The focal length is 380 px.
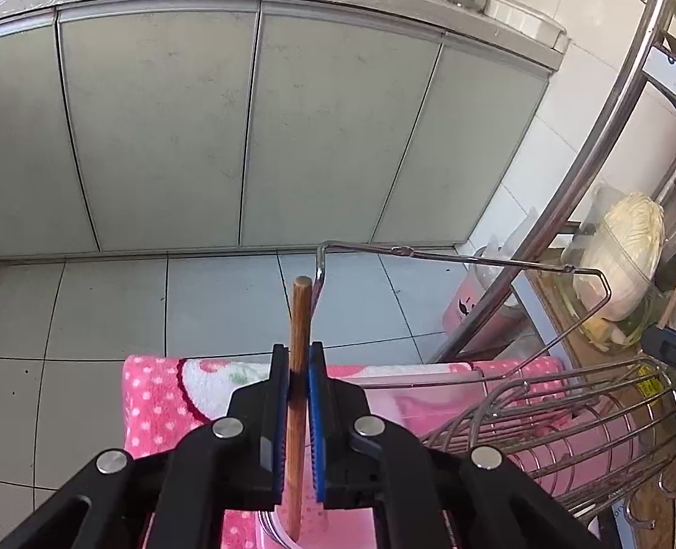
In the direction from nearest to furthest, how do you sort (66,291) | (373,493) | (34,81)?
(373,493) < (34,81) < (66,291)

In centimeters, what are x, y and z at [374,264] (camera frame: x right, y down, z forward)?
(11.8, -3.2, 119.8)

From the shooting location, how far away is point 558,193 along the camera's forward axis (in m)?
0.462

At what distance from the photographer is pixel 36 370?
677mm

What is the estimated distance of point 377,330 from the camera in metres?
1.041

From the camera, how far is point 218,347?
34.57 inches

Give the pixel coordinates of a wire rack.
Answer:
(563, 420)

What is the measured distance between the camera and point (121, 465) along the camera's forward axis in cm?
6.1

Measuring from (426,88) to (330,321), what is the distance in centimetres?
64.9

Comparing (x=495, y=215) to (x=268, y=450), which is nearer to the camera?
(x=268, y=450)

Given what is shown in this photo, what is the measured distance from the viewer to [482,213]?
1192 mm

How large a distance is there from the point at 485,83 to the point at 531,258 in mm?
516

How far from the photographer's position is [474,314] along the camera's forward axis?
66.4 centimetres

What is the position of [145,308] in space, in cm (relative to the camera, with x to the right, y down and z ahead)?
(-49.8, 9.2, 88.5)

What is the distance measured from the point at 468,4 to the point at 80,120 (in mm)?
1052

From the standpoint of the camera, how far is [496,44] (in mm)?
710

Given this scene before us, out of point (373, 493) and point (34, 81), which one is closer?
point (373, 493)

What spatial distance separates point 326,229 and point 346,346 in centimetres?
33.4

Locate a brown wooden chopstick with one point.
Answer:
[298,328]

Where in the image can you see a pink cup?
[320,538]

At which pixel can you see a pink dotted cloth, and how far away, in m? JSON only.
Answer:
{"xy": [167, 397], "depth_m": 0.302}
